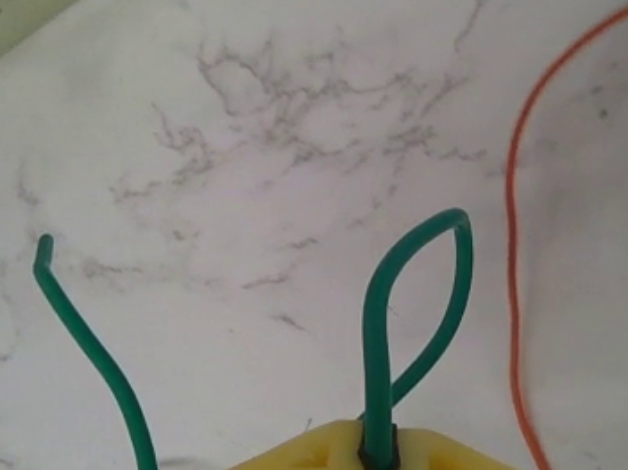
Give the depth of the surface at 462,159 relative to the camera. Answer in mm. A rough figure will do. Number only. 162
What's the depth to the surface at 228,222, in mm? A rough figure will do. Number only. 207
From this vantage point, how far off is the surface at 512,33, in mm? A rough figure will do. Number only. 155
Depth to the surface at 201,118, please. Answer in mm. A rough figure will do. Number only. 216
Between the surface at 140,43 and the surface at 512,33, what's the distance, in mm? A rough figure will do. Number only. 131
